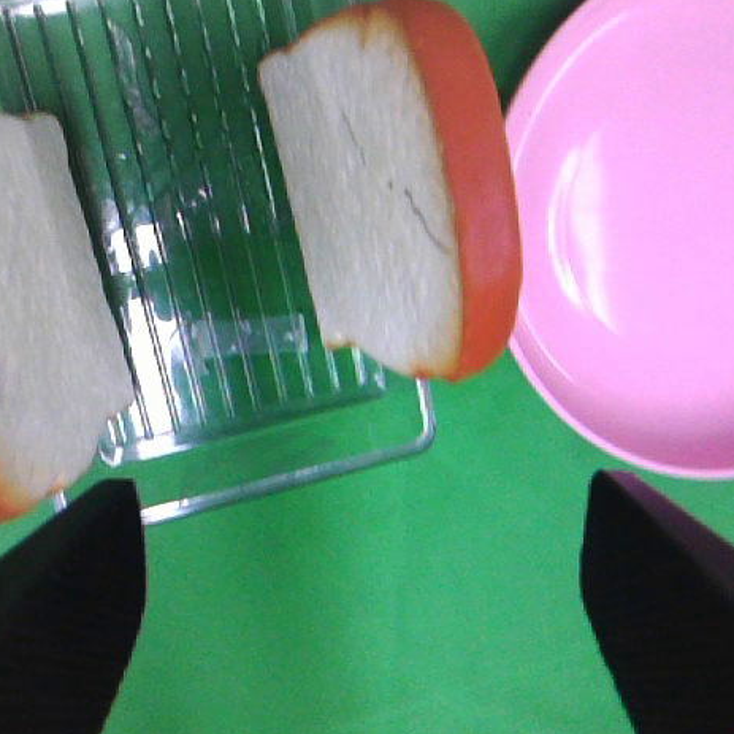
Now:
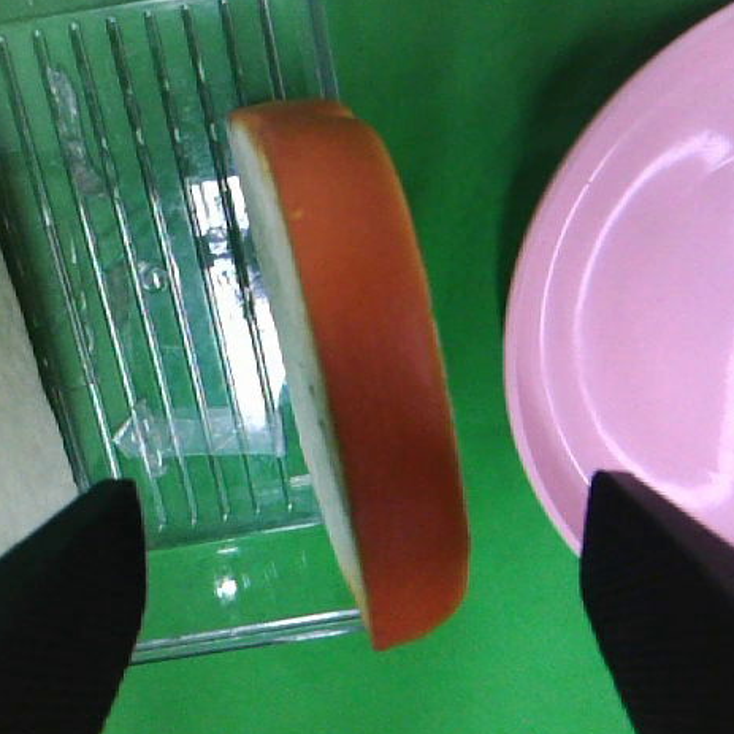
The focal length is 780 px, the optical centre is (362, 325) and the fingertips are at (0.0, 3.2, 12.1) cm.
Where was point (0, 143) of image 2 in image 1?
[68, 88]
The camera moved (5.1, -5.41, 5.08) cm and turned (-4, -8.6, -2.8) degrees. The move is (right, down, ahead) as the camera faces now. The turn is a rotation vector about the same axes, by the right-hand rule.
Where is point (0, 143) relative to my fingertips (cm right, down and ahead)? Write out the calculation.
Same point in image 1: (68, 88)
Lens distortion: small
With the camera's turn undone = (68, 88) rotated by (4, 8.6, 2.8) degrees = (203, 28)
Shift in x = 203 - 0 = 203 px
Pixels from centre = 203 - 362 = -159 px
Depth = (focal length * move right - pixels from centre * move ahead) / shift = (780 * 5.1 - (-159) * 5.08) / 203 = (3978 - (-807.72)) / 203 = 4785.72 / 203 = 23.6 cm
Right of the camera ~ -10.8 cm
Down from the camera ~ -5.4 cm
Offset = (right, down, depth) - fingertips = (-10.8, -5.4, 23.6) - (0.0, 3.2, 12.1) = (-10.8, -8.6, 11.5) cm
Is that point where the fingertips would close? no
